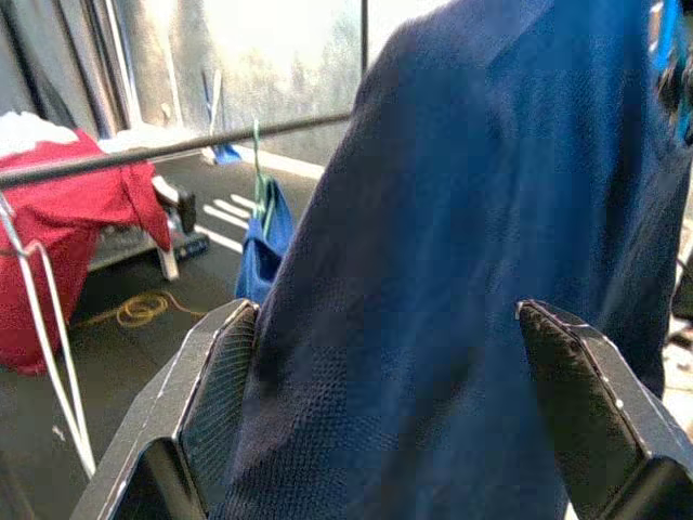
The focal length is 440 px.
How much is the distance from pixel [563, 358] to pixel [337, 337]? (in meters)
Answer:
0.047 m.
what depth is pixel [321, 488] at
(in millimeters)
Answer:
98 mm.
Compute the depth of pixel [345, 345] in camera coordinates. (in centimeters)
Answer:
9.9 cm.
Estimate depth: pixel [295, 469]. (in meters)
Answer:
0.095 m.
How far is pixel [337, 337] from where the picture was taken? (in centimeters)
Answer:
9.9 cm.
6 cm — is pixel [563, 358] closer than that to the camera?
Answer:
No.
